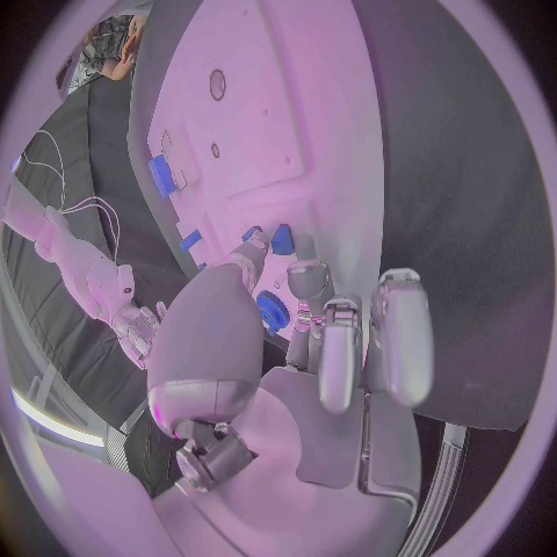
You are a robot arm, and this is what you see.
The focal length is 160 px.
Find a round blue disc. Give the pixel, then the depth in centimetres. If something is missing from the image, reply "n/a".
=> (272, 309), 21.9 cm
